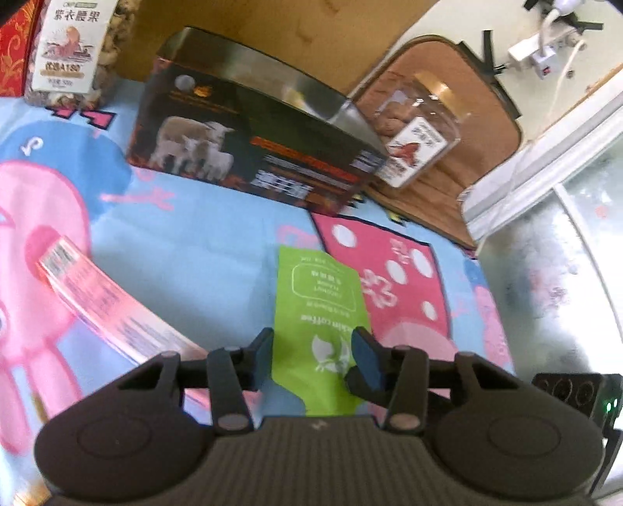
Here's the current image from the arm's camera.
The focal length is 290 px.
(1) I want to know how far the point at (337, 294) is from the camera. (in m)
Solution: 0.183
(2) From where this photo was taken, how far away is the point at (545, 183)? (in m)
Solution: 0.455
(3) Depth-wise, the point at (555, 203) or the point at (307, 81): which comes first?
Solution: point at (307, 81)
